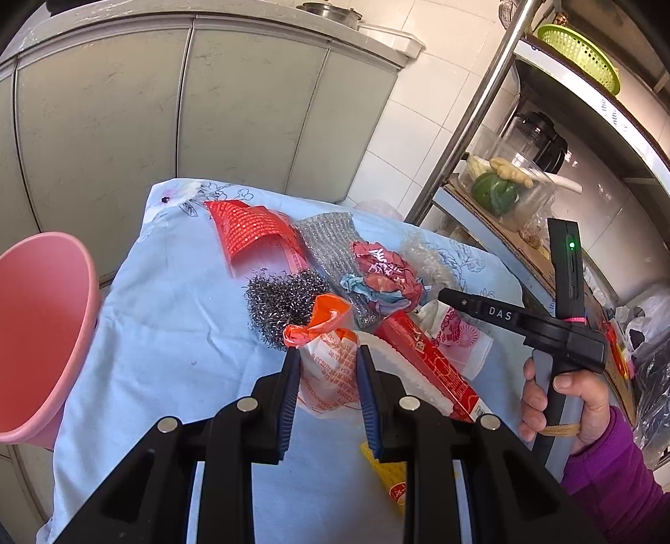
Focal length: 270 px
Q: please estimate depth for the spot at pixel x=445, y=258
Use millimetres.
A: Its depth is about 342 mm.
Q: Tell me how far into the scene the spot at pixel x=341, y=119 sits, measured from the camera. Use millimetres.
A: Close to 833 mm.
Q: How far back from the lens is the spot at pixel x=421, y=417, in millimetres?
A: About 68 mm from the camera.
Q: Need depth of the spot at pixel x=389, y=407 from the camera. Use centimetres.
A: It's about 7.6 cm away.
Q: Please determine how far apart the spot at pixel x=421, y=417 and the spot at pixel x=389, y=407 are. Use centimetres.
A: Looks like 1.1 cm.
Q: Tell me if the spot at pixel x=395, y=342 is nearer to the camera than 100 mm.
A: no
